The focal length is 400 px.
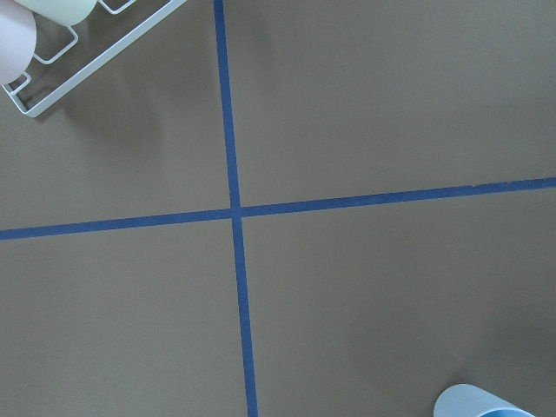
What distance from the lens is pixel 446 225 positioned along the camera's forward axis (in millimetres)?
392

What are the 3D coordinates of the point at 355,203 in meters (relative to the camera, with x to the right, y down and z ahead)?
(0.076, -0.007, 0.398)

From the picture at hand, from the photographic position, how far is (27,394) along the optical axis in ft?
1.331

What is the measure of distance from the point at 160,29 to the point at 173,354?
1.087 feet

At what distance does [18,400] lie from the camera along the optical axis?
0.406 meters

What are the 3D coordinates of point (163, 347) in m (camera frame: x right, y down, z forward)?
(-0.114, 0.135, 0.401)

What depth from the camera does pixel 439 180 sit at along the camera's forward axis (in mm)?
395

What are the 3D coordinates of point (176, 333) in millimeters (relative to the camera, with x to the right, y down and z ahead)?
(-101, 121, 401)

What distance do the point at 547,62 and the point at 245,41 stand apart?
301mm

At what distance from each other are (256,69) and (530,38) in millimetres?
274

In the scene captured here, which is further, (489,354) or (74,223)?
(74,223)

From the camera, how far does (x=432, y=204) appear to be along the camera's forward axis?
39.4cm

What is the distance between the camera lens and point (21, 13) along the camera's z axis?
32.0 centimetres

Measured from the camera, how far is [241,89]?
411 mm

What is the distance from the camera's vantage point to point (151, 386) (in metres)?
0.399

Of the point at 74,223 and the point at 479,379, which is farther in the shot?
the point at 74,223

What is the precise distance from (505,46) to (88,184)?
442mm

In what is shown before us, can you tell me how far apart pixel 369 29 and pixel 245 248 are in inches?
10.01

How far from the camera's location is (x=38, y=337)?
0.408 m

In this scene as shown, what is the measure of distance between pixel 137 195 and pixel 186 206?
0.051 metres
